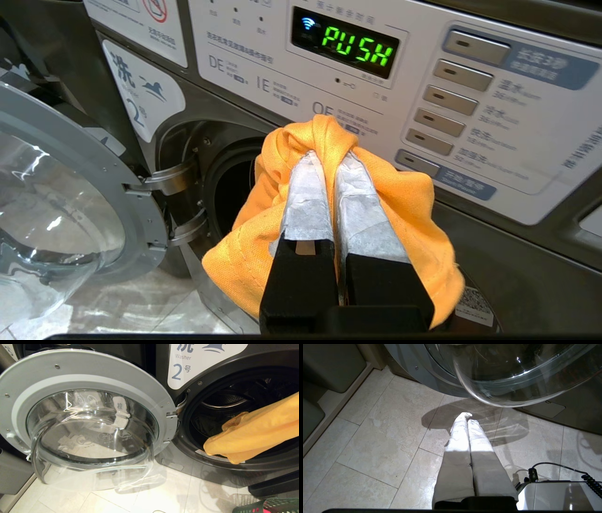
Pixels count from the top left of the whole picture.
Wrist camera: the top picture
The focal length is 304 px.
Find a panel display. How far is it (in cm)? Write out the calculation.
Location: (357, 44)
Edges: (335, 60), (347, 23)
Span in pixels = √((347 - 335)² + (60 - 23)²) = 39 px
Real span ≈ 2.3 cm
Distance = focal length · real span / span in pixels = 304 · 2.3 / 39 = 17.9 cm
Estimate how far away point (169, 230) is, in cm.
54.4
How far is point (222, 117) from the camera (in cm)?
30.1
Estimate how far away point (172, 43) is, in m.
0.27
